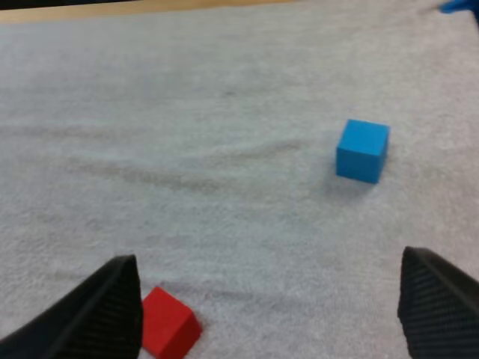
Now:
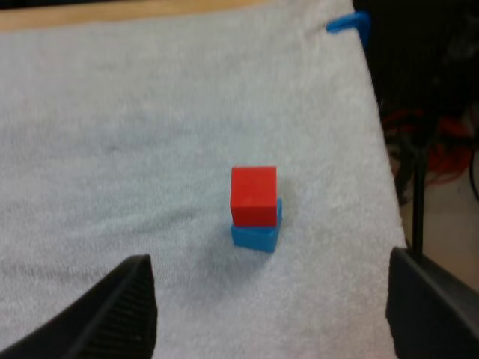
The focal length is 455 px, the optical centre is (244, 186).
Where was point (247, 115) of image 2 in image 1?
[357, 72]
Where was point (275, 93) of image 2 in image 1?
[386, 56]
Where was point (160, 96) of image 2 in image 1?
[275, 56]
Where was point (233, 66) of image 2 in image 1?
[346, 36]
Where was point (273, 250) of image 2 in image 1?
[376, 182]
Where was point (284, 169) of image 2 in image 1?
[392, 115]
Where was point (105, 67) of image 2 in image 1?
[228, 35]
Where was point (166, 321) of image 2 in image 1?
[265, 229]
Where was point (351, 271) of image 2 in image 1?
[460, 205]
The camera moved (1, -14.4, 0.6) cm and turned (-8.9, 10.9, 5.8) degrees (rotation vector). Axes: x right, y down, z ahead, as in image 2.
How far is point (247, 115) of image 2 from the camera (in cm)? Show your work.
Match in image 1: (357, 72)
Lens distortion: small
Corrected for the turn = (357, 72) rotated by (8.9, -10.9, -5.8) degrees = (256, -10)
Parallax in y = -10 - 115 = -125 px
Pixels from centre = -10 - 186 = -196 px
Depth = (focal length * move down - pixels from centre * move ahead) / parallax = (455 * (-14.4) - (-196) * 0.6) / (-125) = (-6552 - (-117.6)) / (-125) = -6434.4 / (-125) = 51.5 cm
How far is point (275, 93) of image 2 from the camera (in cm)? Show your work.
Match in image 1: (386, 56)
Lens distortion: small
Corrected for the turn = (386, 56) rotated by (8.9, -10.9, -5.8) degrees = (283, -28)
Parallax in y = -28 - 93 = -121 px
Pixels from centre = -28 - 186 = -214 px
Depth = (focal length * move down - pixels from centre * move ahead) / parallax = (455 * (-14.4) - (-214) * 0.6) / (-121) = (-6552 - (-128.4)) / (-121) = -6423.6 / (-121) = 53.1 cm
